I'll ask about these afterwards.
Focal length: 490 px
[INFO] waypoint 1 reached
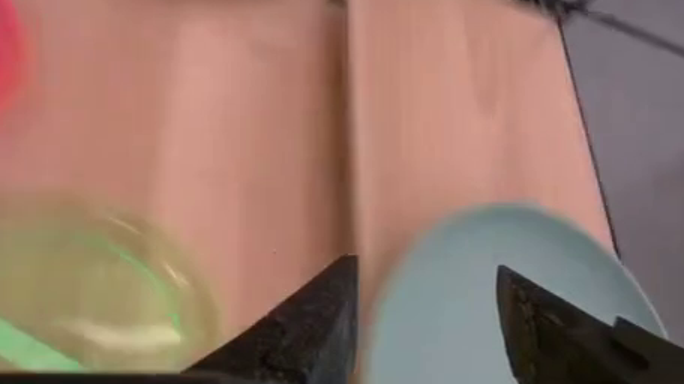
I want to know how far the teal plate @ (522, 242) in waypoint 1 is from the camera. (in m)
0.270 metres
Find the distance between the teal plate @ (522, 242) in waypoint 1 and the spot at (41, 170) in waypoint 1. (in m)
0.256 metres
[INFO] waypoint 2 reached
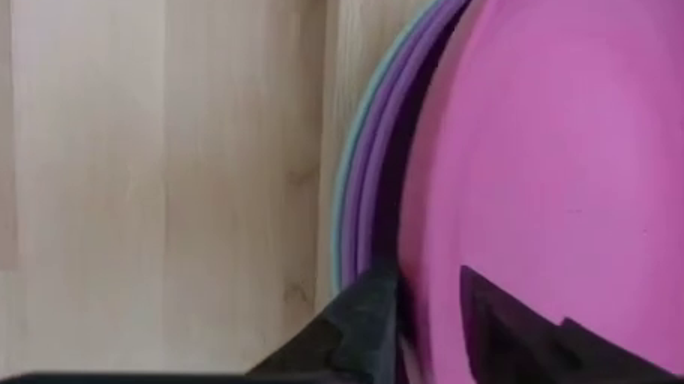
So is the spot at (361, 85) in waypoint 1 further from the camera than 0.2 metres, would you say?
yes
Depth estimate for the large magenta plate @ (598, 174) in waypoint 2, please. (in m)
0.164 metres
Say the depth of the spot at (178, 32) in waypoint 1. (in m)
0.313 metres
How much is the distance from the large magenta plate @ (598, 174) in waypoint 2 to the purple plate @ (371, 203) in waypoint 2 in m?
0.097 metres
